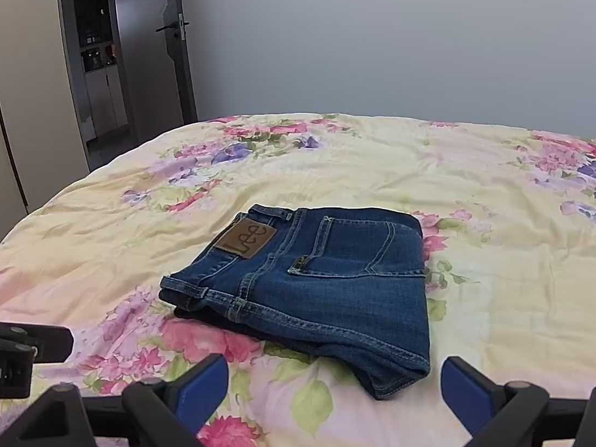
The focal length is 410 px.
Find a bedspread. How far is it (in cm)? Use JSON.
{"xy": [580, 263], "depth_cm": 47.0}
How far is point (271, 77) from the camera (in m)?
2.317
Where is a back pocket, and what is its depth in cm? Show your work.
Pixel: (347, 248)
Edge pixels: (314, 246), (422, 251)
Apparent size = sqrt((422 - 314)^2 + (251 - 246)^2) = 108 px
Actual size: about 13.0 cm
Distance = focal length * actual size / apparent size = 410 * 13.0 / 108 = 49.4 cm
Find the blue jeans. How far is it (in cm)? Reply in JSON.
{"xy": [336, 282], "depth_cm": 39.8}
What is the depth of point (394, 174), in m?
0.728
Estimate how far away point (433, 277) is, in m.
0.474
